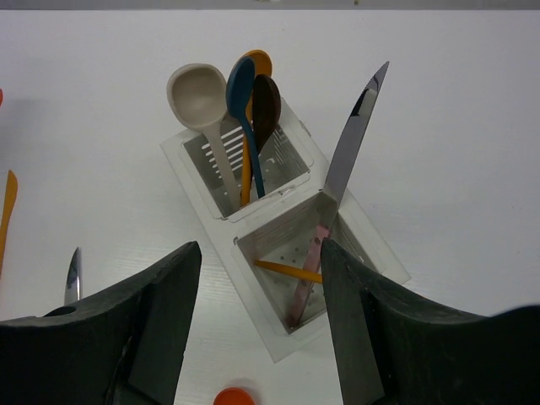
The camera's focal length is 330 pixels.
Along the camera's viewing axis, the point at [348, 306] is 97 millimeters out.
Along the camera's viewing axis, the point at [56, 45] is 486 millimeters out.
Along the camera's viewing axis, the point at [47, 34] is 494 millimeters out.
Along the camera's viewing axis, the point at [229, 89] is 231 millimeters out.
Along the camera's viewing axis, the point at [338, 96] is 419 millimeters out.
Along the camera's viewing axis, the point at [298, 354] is 329 millimeters out.
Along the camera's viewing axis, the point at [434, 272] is 343 millimeters out.
